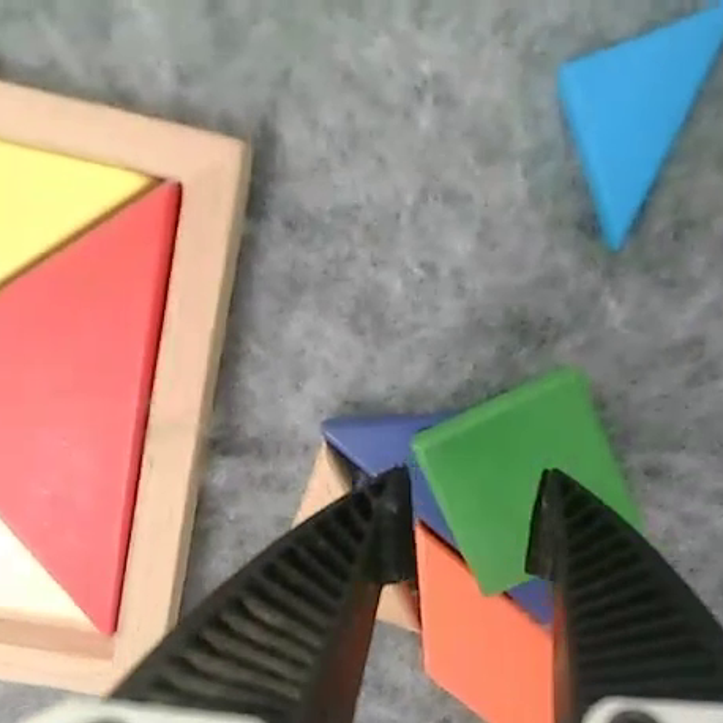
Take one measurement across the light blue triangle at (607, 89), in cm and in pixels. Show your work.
Physical size ≈ 2.5 cm
Opposite edges: (561, 65), (680, 126)
Size in pixels = √((680 − 561)² + (126 − 65)²) = 134 px
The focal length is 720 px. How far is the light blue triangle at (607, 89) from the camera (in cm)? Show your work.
Depth = focal length × physical size ÷ size in pixels = 720 × 2.5 ÷ 134 = 13.4 cm
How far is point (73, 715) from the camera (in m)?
0.072
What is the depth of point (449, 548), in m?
0.153
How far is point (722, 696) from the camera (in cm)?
7.9
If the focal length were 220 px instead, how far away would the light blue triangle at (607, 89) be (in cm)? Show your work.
Depth = focal length × physical size ÷ size in pixels = 220 × 2.5 ÷ 134 = 4.1 cm
